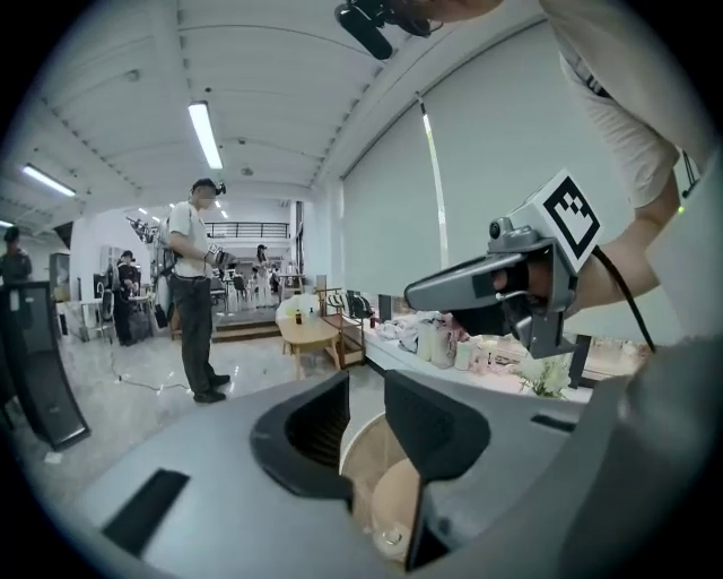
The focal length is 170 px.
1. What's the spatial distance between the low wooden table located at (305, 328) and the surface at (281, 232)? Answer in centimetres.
501.6 cm
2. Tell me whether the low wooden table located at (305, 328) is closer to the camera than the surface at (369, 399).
no
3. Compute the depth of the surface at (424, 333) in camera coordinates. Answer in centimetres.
106.8 cm
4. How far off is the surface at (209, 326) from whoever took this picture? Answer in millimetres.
1058 mm
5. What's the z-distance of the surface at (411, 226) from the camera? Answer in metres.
1.415 m
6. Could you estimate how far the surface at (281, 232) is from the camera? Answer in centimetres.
548.1 cm
